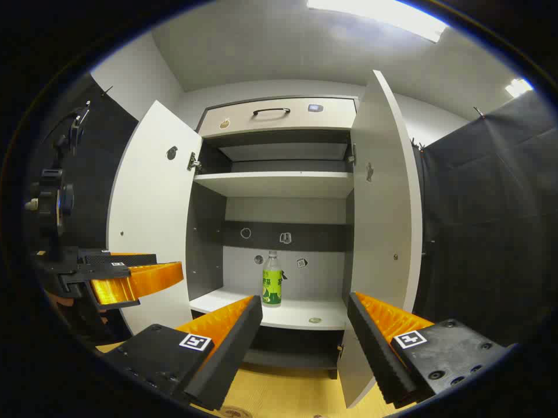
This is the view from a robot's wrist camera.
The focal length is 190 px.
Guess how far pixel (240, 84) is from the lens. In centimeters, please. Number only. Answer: 185.2
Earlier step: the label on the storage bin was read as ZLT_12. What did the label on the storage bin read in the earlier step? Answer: The label on the storage bin read ZLT_12.
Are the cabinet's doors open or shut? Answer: The cabinet's doors are open.
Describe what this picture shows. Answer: A wide-angle view shows a white and grey cabinet with a clear and green bottle on a shelf, dark curtains or panels on both sides, and black and orange gripper fingers in the foreground.
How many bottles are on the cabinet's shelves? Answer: There is one bottle on the shelves.
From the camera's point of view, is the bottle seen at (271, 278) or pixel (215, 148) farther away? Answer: pixel (215, 148)
